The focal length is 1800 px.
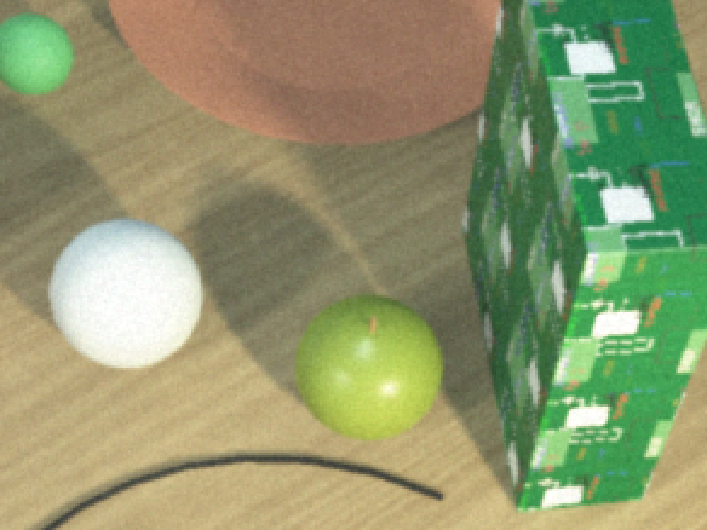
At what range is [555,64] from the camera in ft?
2.273

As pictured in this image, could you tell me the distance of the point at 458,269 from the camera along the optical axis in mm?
881

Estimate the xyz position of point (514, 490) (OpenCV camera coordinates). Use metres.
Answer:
(0.072, 0.102, 0.808)

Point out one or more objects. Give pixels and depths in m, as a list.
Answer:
- ball (32,54): 0.899 m
- box (591,219): 0.651 m

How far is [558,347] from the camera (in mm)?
698

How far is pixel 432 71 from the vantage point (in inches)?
37.15

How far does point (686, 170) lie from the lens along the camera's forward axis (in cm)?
66.6

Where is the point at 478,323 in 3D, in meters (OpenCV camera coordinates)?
(0.060, 0.028, 0.864)

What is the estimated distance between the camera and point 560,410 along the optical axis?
0.732 metres

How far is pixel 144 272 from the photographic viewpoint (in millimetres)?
794

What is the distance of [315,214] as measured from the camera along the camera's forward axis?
89.6cm
